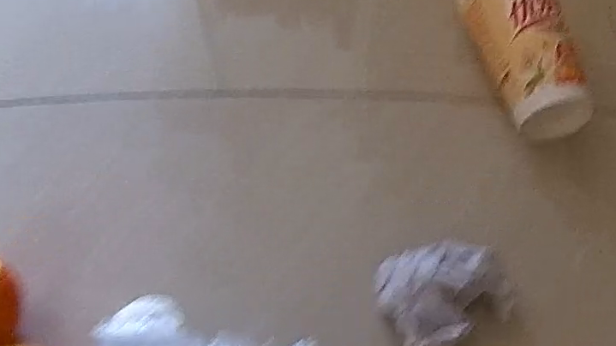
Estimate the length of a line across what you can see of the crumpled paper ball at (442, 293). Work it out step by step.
Actual size ≈ 6.0 cm
Opposite edges: (417, 247), (466, 336)
Apparent size = √((466 − 417)² + (336 − 247)²) = 102 px
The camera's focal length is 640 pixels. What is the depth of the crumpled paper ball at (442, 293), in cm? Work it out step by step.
Depth = focal length × actual size / apparent size = 640 × 6.0 / 102 = 37.6 cm
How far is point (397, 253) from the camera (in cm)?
40.7
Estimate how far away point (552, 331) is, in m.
0.375
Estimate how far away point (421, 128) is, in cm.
44.9
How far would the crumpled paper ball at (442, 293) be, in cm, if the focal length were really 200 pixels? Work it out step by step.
Depth = focal length × actual size / apparent size = 200 × 6.0 / 102 = 11.8 cm
